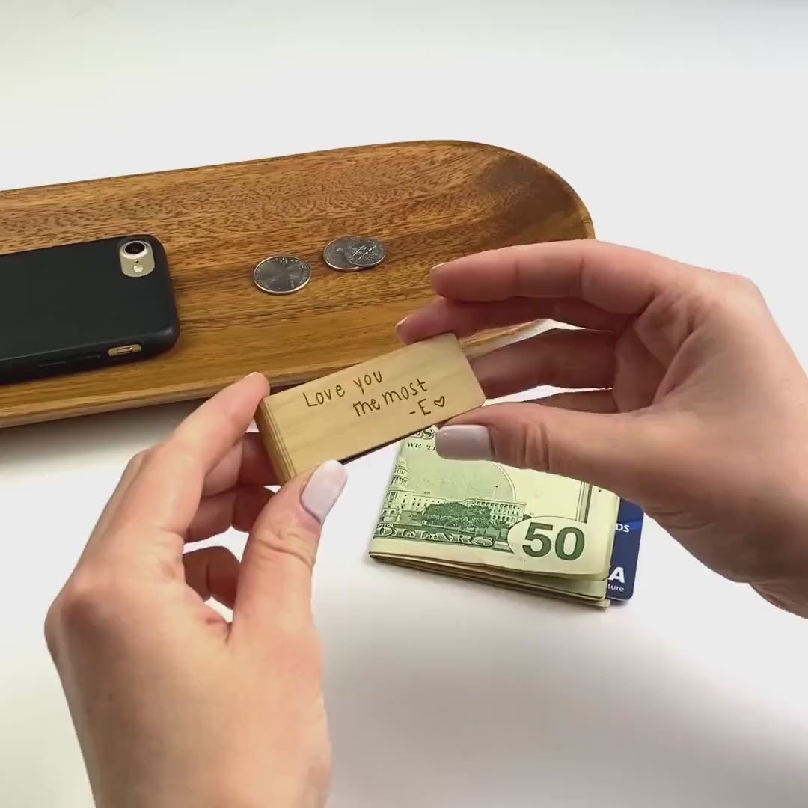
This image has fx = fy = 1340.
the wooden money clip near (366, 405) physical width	0.026 meters
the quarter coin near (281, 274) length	0.022 meters
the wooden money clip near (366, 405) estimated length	0.067 meters
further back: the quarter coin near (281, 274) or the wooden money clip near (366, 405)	the quarter coin
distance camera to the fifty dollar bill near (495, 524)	0.463 meters
